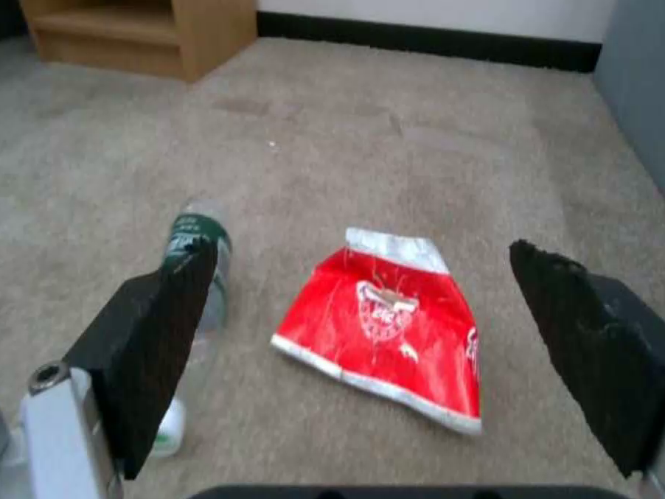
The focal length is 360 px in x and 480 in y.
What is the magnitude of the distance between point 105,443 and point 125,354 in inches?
0.51

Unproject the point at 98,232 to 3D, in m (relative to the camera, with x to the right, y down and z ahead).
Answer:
(-0.267, -0.014, 0.409)

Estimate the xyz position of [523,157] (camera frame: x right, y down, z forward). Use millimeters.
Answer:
(287, -103, 534)

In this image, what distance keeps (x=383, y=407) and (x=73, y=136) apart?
1.922ft

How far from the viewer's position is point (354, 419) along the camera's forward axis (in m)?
0.262

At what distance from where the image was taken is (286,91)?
2.303ft

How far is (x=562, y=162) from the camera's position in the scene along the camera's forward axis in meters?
0.525

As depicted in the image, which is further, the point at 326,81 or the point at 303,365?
the point at 326,81

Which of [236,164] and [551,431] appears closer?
[551,431]

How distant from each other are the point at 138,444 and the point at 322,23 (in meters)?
0.956

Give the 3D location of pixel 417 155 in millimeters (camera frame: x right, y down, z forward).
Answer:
(126, -105, 533)

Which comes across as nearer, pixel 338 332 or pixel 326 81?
pixel 338 332

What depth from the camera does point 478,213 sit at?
1.433ft

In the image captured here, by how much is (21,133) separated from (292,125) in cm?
43.3

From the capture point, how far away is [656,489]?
0.238ft

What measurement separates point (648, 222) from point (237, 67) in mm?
753

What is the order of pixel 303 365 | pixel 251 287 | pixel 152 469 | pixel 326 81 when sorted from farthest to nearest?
pixel 326 81, pixel 251 287, pixel 303 365, pixel 152 469

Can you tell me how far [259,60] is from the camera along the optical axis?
2.736ft

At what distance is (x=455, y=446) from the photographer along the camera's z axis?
248 millimetres

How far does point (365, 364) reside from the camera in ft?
0.875

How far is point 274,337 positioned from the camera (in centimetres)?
29.1

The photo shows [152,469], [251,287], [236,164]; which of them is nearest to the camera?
[152,469]

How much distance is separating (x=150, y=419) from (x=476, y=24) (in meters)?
0.931
